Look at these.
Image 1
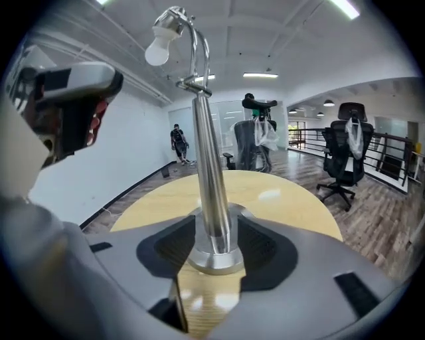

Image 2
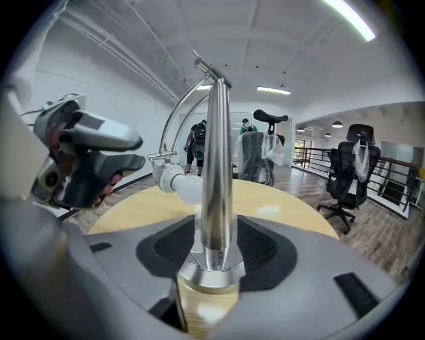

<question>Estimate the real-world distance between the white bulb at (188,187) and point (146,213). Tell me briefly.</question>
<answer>About 18 cm, straight-line.</answer>
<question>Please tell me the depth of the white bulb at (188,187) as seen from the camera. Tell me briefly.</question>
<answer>I'd say 15 cm.</answer>
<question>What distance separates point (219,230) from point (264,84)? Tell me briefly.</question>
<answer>My estimate is 499 cm.</answer>
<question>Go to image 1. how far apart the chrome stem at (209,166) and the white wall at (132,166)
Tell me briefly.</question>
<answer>About 305 cm, straight-line.</answer>
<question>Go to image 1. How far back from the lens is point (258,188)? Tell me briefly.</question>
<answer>The camera is 32 cm from point (258,188).</answer>
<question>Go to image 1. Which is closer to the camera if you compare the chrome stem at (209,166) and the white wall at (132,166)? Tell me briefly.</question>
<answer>Should be the chrome stem.</answer>
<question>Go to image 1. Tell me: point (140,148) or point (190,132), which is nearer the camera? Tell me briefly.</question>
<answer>Point (140,148) is the nearer one.</answer>
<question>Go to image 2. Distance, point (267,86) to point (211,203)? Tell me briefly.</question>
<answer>approx 506 cm</answer>
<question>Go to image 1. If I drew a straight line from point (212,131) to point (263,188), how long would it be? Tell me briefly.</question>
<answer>29 cm or so.</answer>
